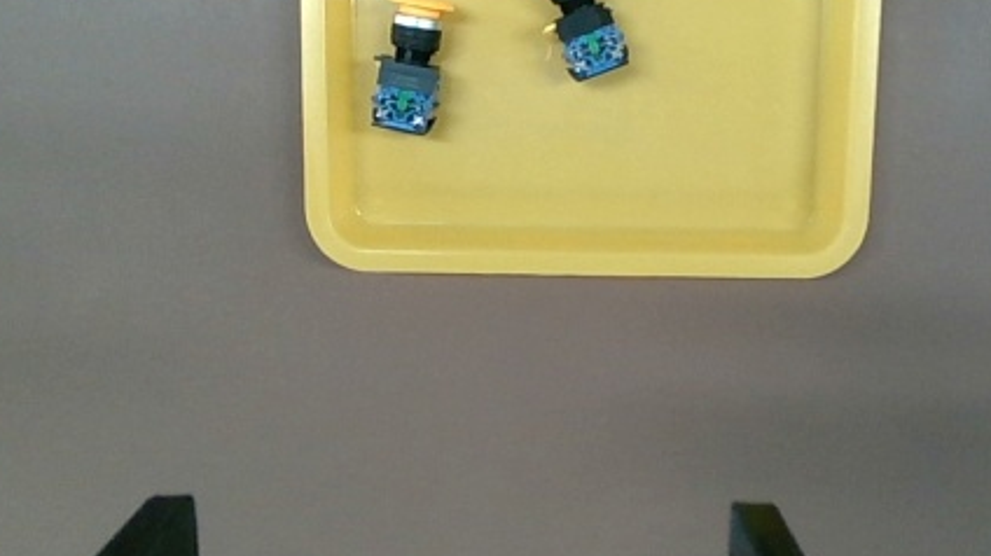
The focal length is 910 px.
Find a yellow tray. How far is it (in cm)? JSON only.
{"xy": [597, 241], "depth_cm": 56.0}
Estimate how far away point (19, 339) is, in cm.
58.5
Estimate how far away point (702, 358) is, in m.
0.573
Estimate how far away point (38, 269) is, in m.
0.579
